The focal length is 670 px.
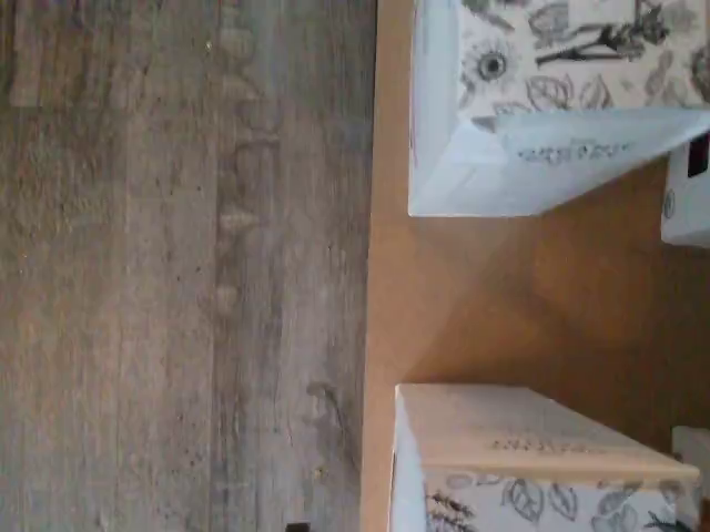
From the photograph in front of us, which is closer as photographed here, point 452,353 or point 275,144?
point 452,353

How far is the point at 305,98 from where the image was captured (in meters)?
0.41

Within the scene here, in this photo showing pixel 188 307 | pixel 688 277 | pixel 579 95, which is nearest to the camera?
pixel 579 95

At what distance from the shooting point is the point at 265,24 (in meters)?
0.41

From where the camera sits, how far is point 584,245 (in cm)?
33.4

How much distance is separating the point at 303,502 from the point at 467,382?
14.0cm

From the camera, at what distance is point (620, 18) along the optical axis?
0.499 ft

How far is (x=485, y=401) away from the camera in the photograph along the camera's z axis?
26.3 cm

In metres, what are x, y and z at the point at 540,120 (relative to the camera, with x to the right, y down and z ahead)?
(0.041, -0.037, 0.155)

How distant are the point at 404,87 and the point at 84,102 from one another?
201 millimetres

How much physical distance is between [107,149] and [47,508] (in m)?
0.22

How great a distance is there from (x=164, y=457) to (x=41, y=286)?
126 millimetres

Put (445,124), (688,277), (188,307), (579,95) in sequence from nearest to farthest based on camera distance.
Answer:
(579,95)
(445,124)
(688,277)
(188,307)

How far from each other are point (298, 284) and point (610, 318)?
0.589 ft

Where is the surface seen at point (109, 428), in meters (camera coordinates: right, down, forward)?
(-0.153, 0.090, 0.402)

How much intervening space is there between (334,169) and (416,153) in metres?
0.14

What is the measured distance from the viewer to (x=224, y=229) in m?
0.41

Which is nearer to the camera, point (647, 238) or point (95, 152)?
point (647, 238)

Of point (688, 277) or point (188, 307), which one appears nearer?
point (688, 277)

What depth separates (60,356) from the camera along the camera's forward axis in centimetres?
40.3

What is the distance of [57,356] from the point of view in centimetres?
40.3

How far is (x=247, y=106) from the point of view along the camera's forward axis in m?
0.41

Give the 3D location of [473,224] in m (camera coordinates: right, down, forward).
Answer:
(0.055, -0.027, 0.336)
